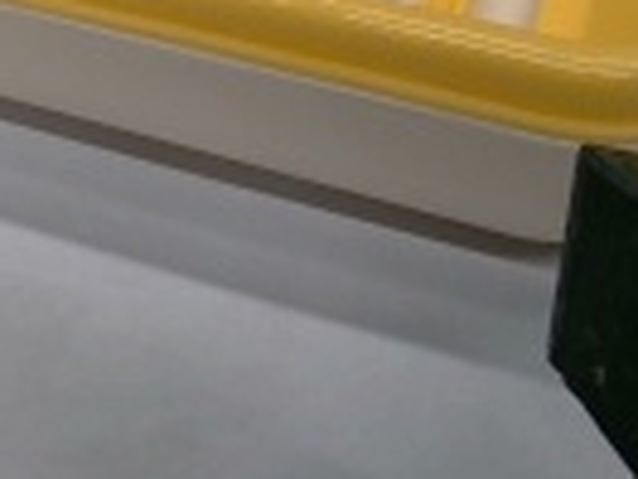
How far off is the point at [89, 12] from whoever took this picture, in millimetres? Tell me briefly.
Maybe 129mm.
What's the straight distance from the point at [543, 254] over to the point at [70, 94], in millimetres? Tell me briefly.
Roughly 69mm.
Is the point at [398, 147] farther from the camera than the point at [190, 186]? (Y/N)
N
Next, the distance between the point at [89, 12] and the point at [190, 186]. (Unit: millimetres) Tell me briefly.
About 33mm, straight-line.
